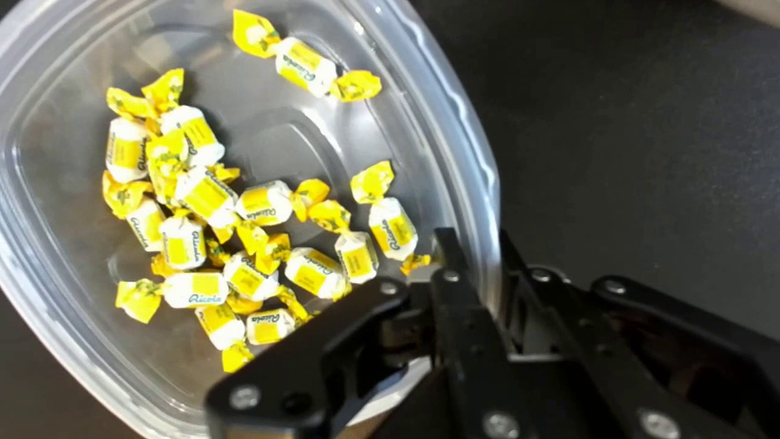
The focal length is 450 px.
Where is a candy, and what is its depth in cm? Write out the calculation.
Position in the image: (223, 327)
Endpoints: (212, 306), (233, 344)
Apparent size = sqrt((233 - 212)^2 + (344 - 306)^2) = 43 px
Physical size: about 2.1 cm
Depth = focal length * physical size / apparent size = 450 * 2.1 / 43 = 22.0 cm
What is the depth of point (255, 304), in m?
0.220
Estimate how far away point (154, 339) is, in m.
0.218
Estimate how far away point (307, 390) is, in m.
0.087
